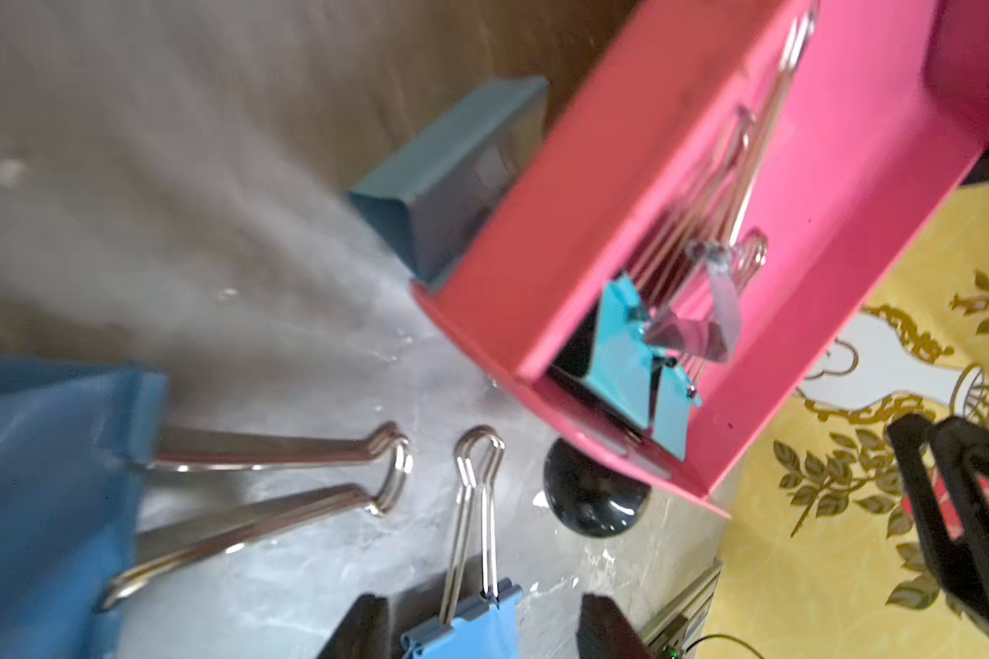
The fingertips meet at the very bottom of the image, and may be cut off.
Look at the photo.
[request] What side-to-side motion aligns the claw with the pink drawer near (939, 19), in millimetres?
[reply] From here, 161 millimetres to the right.
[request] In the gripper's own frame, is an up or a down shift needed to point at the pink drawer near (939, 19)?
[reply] Move up.
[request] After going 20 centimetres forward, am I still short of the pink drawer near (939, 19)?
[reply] nope
